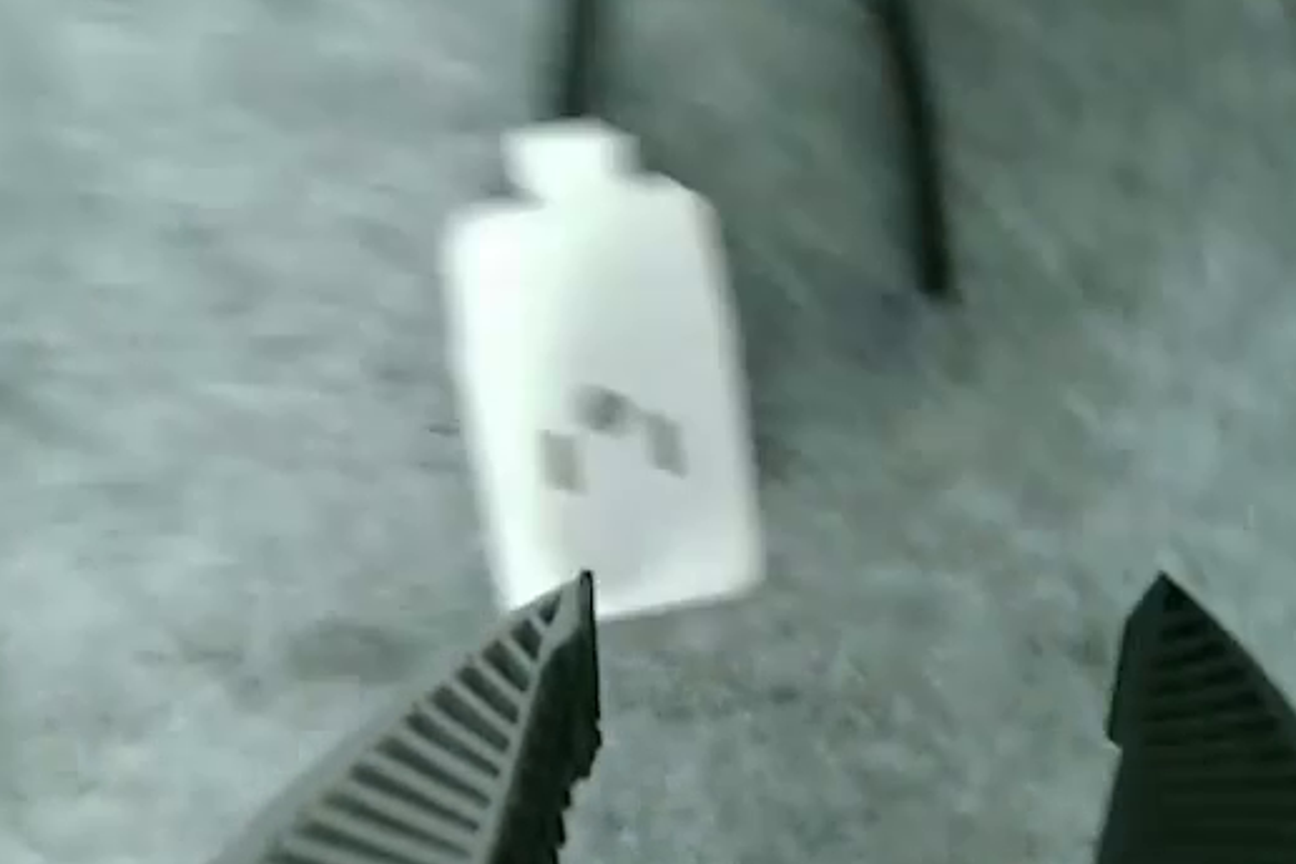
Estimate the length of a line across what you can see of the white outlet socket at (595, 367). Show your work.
Actual size ≈ 5.9 cm
Edges: (563, 120), (628, 613)
Size in the image = √((628 - 563)² + (613 - 120)²) = 497 px
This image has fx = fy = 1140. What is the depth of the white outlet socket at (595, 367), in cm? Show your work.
Distance from the camera = focal length · actual size / size in the image = 1140 · 5.9 / 497 = 13.5 cm
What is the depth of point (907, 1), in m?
0.123
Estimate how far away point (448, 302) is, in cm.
13.2
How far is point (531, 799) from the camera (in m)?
0.093
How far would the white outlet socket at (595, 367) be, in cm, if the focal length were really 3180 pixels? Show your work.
Distance from the camera = focal length · actual size / size in the image = 3180 · 5.9 / 497 = 37.8 cm
